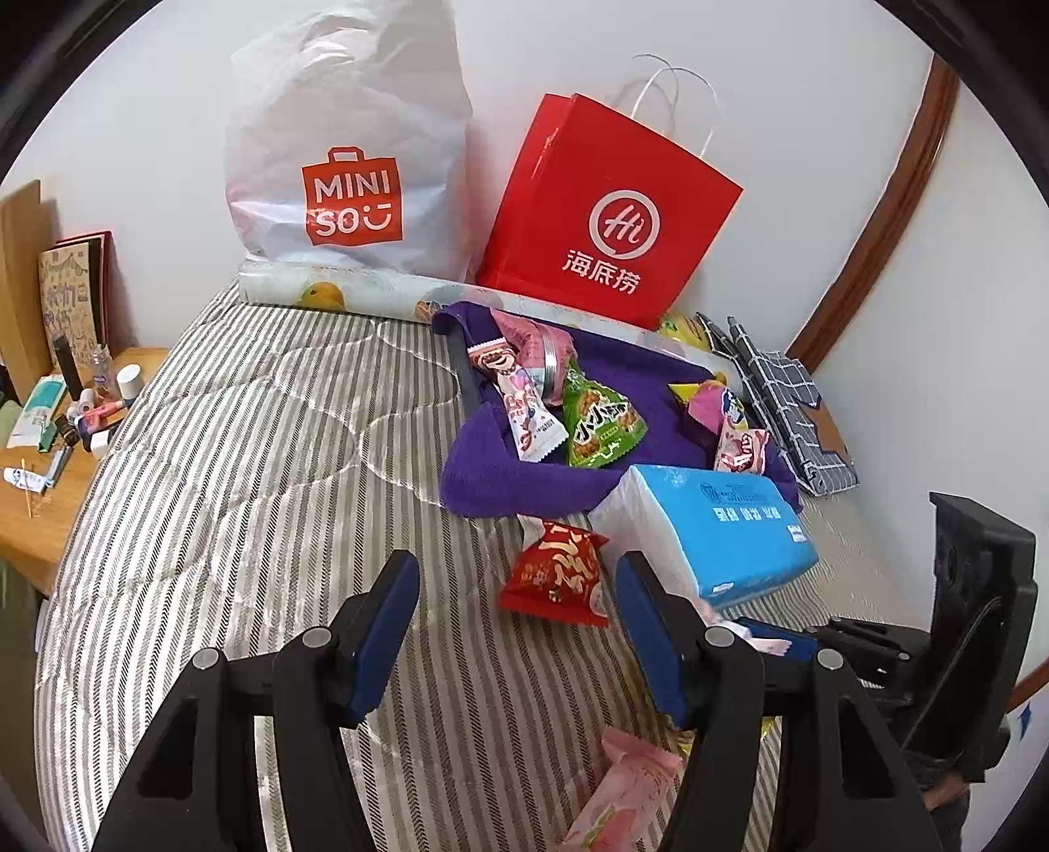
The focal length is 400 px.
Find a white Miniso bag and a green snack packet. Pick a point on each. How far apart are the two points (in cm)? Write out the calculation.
White Miniso bag: at (347, 140), depth ≈ 23.0 cm
Green snack packet: at (606, 427), depth ≈ 27.0 cm
Gap in the image plane ≈ 30.9 cm
Depth gap = 27.0 − 23.0 = 4.0 cm
Total distance = √(gap in the image plane² + depth gap²) = √(30.9² + 4.0²) = 31.2 cm
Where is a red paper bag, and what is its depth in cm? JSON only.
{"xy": [610, 214], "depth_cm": 37.2}
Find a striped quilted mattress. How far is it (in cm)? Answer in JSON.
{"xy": [256, 489], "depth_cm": 18.7}
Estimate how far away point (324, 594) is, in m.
0.164
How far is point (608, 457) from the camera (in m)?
0.272
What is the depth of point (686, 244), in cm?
40.3
